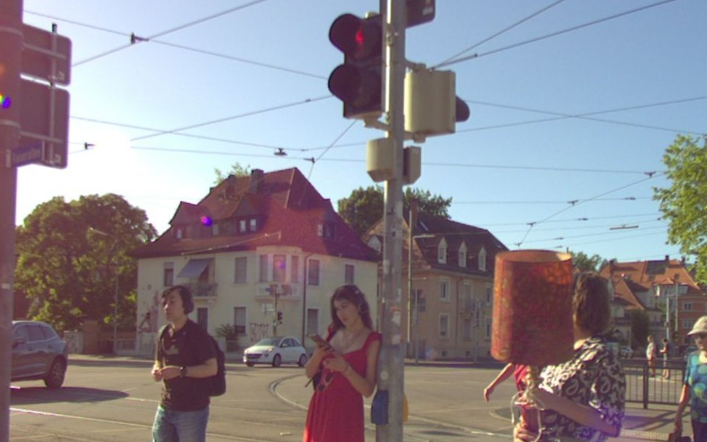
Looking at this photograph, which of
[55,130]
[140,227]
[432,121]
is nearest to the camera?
[432,121]

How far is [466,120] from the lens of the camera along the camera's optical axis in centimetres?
467

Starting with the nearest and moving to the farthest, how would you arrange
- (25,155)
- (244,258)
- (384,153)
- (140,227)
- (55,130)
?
(384,153), (25,155), (55,130), (244,258), (140,227)

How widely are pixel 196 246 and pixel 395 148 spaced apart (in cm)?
5078

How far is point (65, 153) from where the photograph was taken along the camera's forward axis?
357 inches

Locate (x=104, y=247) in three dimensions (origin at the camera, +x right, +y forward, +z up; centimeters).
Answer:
(-2013, 6230, -220)

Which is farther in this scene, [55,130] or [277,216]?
[277,216]

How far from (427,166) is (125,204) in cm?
6193

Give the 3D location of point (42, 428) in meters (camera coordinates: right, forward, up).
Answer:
(-4.52, 10.93, -2.93)

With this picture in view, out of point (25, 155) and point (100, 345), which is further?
point (100, 345)

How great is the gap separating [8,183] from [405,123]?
17.1ft

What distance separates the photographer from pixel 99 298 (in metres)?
60.6

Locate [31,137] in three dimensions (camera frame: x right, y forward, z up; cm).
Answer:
(-319, 777, 79)

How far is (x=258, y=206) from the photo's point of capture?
53.5 meters

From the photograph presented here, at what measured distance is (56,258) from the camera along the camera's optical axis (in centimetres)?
6750

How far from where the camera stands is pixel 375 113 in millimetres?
4349

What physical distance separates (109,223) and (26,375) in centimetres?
4566

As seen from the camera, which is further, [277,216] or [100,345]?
[100,345]

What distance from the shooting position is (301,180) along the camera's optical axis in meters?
56.9

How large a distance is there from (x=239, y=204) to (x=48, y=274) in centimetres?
1722

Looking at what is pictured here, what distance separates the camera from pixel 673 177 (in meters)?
53.9

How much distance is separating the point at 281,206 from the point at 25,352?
3629 centimetres

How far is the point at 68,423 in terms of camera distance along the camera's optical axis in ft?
37.4
